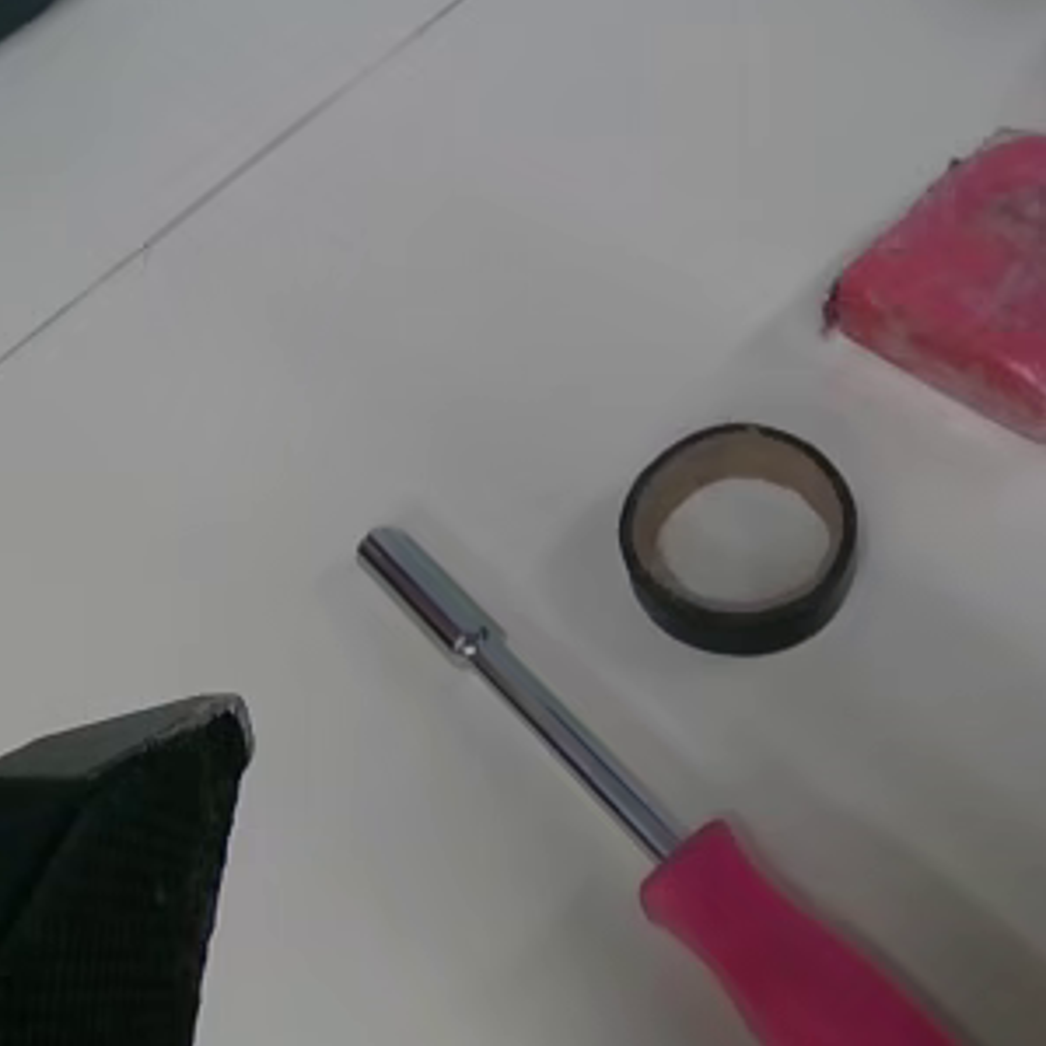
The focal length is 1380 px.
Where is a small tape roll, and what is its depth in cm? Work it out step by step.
Pixel: (736, 449)
Edges: (620, 540), (855, 540)
Apparent size = 855 - 620 = 235 px
Physical size ≈ 4.1 cm
Depth = focal length * physical size / apparent size = 1380 * 4.1 / 235 = 24.1 cm
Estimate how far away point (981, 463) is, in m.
0.251
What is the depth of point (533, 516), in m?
0.264
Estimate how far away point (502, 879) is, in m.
0.229
